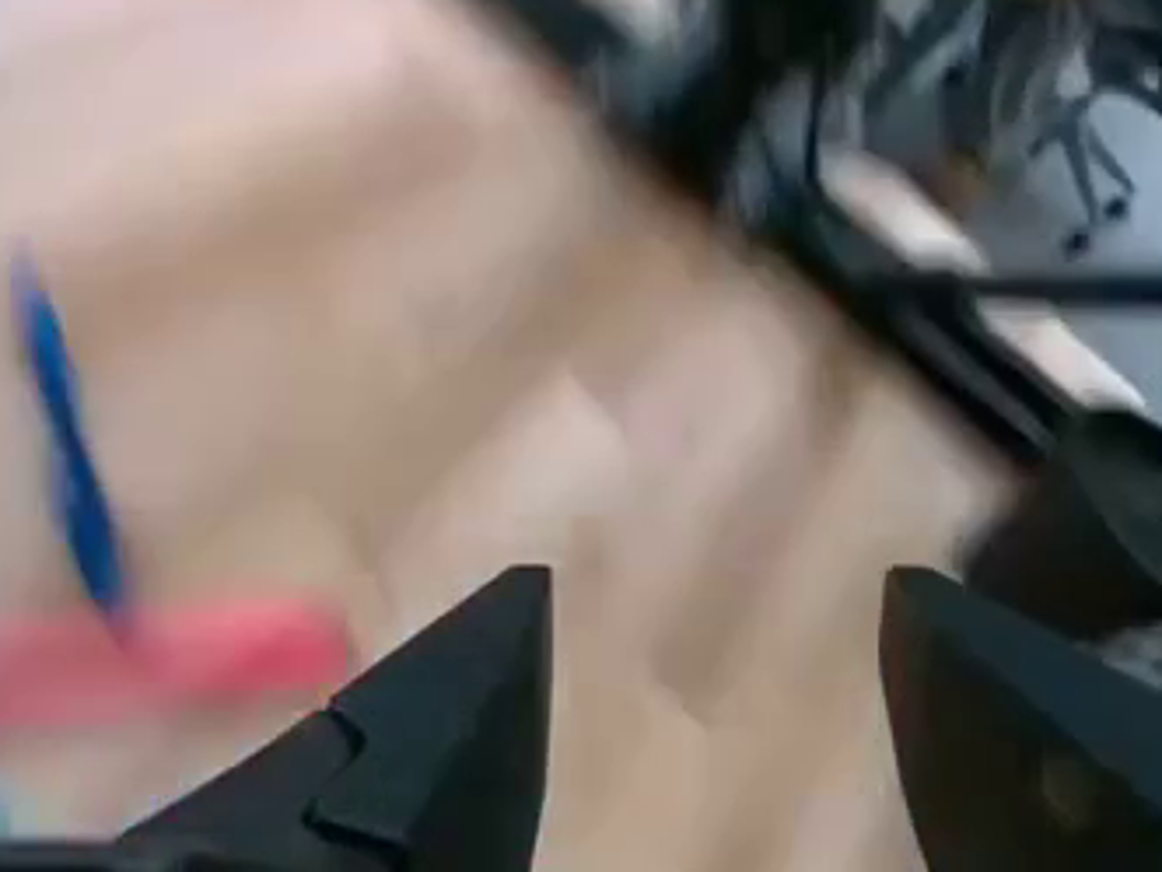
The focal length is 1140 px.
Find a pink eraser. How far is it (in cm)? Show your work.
Location: (33, 674)
Edges: (105, 631), (114, 718)
Apparent size = √((114 − 105)² + (718 − 631)²) = 87 px
Physical size ≈ 2.8 cm
Depth = focal length × physical size / apparent size = 1140 × 2.8 / 87 = 36.7 cm
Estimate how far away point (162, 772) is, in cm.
34.8
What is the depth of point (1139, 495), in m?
0.562
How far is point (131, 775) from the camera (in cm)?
34.2
